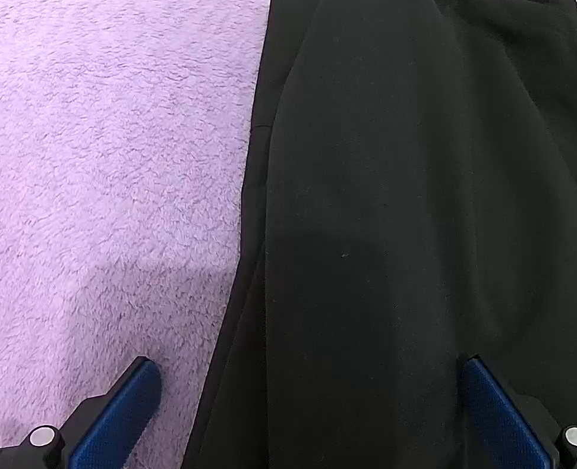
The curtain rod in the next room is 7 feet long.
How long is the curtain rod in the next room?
7 feet
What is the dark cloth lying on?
A fuzzy light purple surface
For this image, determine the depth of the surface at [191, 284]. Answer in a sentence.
Measured from the camera, the surface at [191, 284] is 13.9 cm away.
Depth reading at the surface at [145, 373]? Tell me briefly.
The surface at [145, 373] is at a depth of 10.0 cm.
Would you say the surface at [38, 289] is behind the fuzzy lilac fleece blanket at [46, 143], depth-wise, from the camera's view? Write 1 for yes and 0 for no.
0
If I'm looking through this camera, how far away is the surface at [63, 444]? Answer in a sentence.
The distance between the lens and the surface at [63, 444] is 6.1 cm.
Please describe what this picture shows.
A piece of smooth black fabric lies over a fuzzy lilac surface, with two blue and black gripper fingers at the bottom corners.
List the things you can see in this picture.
Black fabric, fuzzy lilac surface, two gripper fingers
